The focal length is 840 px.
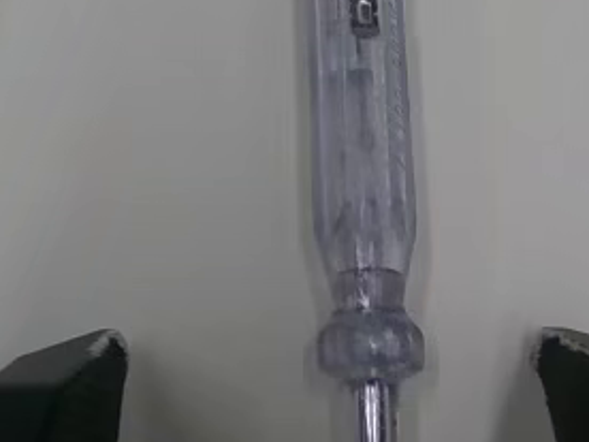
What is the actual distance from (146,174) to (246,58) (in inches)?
0.84

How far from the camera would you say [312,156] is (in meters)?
0.113

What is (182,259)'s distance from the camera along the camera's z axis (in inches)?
4.27

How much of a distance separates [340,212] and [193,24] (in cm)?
3.5

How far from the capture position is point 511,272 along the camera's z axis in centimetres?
10.7

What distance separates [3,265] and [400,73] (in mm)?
59

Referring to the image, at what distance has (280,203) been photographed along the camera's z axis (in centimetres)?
11.1

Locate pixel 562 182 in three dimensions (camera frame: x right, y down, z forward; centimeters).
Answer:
(3.5, -0.5, 11.1)

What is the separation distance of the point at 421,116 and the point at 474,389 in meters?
0.037

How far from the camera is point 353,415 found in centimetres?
10.2

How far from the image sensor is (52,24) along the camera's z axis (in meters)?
0.121

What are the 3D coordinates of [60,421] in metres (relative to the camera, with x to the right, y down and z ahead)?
(-0.021, 0.018, 0.073)

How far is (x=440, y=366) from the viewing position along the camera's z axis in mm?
103

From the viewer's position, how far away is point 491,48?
117mm

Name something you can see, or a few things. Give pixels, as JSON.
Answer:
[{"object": "clear screwdriver", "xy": [355, 191]}]
